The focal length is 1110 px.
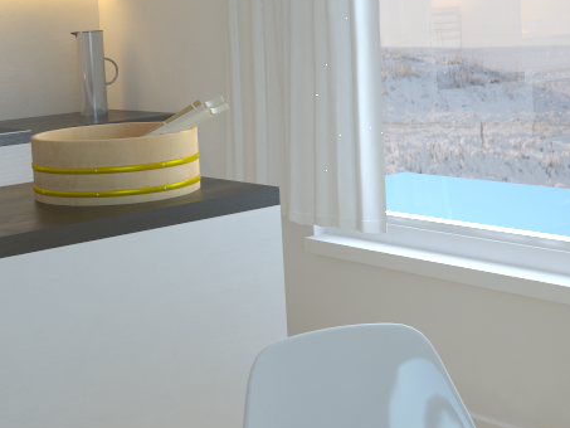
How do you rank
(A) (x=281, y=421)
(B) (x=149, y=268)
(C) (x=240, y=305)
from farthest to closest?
(C) (x=240, y=305)
(B) (x=149, y=268)
(A) (x=281, y=421)

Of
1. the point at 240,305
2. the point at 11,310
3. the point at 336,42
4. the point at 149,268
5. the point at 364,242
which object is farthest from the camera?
the point at 364,242

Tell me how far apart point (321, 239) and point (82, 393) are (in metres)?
1.80

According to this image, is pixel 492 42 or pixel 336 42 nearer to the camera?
pixel 492 42

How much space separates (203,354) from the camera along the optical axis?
237 cm

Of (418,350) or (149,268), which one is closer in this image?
(418,350)

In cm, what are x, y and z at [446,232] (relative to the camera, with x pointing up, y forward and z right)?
(-5, 360, 50)

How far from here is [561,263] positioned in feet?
10.7

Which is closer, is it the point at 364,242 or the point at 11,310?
the point at 11,310

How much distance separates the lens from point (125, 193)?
232cm

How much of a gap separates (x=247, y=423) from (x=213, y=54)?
291 centimetres

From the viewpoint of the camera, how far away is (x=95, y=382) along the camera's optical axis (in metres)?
2.20

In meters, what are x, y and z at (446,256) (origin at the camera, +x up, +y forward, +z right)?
(-0.13, 3.56, 0.50)

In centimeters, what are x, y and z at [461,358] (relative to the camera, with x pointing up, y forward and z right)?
(-43, 354, 53)

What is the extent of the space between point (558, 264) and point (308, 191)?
87 centimetres

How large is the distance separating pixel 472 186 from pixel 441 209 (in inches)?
6.2

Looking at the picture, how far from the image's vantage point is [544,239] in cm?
333

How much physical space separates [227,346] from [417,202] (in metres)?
1.44

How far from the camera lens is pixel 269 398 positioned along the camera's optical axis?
1501 mm

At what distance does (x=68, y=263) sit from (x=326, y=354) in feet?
2.50

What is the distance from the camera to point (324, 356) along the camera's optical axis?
1.54m

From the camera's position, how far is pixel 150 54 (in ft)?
15.0

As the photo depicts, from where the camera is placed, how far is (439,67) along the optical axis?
3531 millimetres
